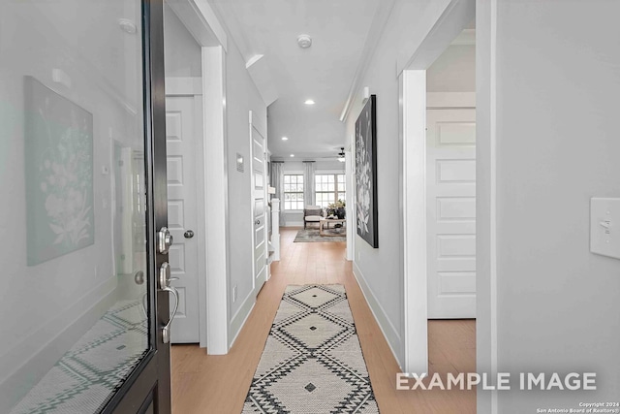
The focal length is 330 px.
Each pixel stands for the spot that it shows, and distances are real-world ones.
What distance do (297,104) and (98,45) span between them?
4.23 m

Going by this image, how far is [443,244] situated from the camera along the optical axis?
9.62ft

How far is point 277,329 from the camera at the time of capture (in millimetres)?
2795

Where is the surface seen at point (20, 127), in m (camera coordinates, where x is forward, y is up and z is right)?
(0.58, 0.14, -0.52)

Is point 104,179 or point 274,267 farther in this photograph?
point 274,267

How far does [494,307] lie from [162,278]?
1078 mm

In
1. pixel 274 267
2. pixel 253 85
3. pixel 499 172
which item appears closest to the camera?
pixel 499 172

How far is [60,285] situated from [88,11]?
639mm

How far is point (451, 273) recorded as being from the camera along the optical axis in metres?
2.95

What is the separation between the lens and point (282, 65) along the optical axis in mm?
3426

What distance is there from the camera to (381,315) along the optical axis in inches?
108

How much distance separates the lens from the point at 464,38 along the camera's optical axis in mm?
2342

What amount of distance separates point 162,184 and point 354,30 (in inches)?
89.7

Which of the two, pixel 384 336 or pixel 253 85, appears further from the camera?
pixel 253 85

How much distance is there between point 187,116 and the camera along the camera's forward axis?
2428mm

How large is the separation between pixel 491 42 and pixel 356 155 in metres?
2.97

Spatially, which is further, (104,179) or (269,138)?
(269,138)

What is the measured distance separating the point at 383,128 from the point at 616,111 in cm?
202

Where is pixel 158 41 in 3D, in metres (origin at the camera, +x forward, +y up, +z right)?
(1.06, 0.54, -0.49)

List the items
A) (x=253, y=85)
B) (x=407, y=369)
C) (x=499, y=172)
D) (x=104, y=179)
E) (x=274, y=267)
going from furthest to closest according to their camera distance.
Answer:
(x=274, y=267), (x=253, y=85), (x=407, y=369), (x=499, y=172), (x=104, y=179)

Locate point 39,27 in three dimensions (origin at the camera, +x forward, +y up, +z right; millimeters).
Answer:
(631, 346, -522)

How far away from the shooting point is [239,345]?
2.49 m

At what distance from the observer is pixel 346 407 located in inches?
68.4
